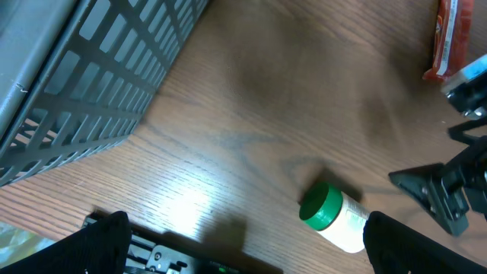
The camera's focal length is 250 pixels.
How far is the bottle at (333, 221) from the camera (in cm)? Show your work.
Physical size ≈ 6.2 cm
Opposite edges: (324, 236), (350, 197)
Size in pixels = √((350 − 324)² + (236 − 197)²) = 47 px
Depth = focal length × physical size / size in pixels = 250 × 6.2 / 47 = 33.0 cm
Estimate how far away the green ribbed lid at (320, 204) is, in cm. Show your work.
Physical size ≈ 6.0 cm
Opposite edges: (306, 224), (334, 187)
Size in pixels = √((334 − 306)² + (224 − 187)²) = 46 px
Depth = focal length × physical size / size in pixels = 250 × 6.0 / 46 = 32.6 cm
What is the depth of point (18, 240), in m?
0.356
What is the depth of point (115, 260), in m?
0.087
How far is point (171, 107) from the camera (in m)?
0.370
